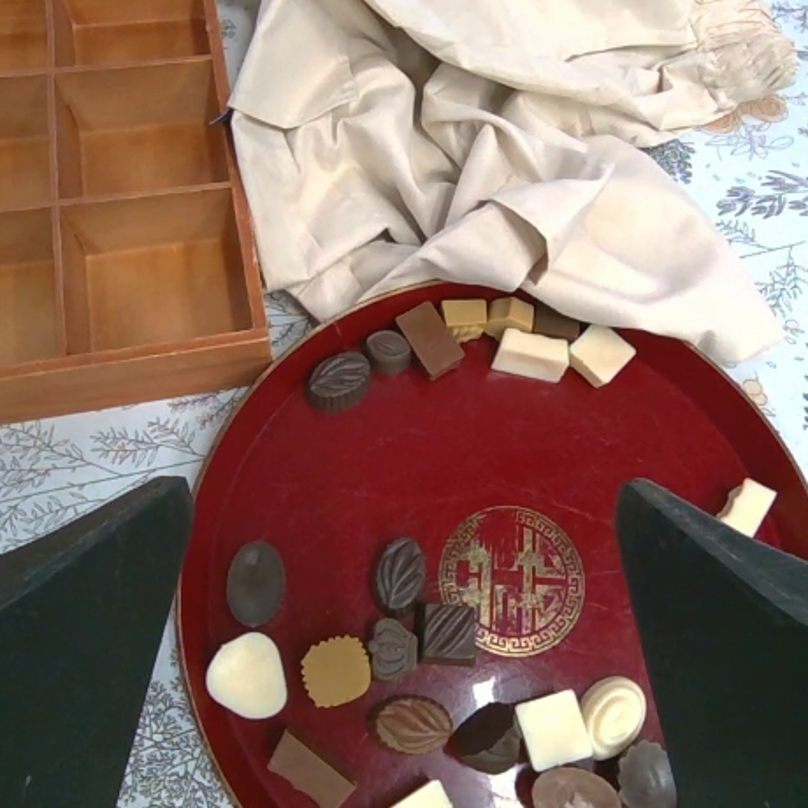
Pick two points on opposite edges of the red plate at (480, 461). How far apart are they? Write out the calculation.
Actual size ≈ 29.3 cm
Edges: (202, 732), (697, 354)
Size in pixels = √((697 - 202)² + (732 - 354)²) = 623 px
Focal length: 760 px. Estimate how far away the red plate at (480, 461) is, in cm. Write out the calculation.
Distance = focal length · actual size / size in pixels = 760 · 29.3 / 623 = 35.7 cm
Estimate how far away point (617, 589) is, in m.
0.36
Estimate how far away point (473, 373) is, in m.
0.39
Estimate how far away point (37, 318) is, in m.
0.38
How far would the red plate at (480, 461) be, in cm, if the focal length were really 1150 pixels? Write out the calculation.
Distance = focal length · actual size / size in pixels = 1150 · 29.3 / 623 = 54.1 cm
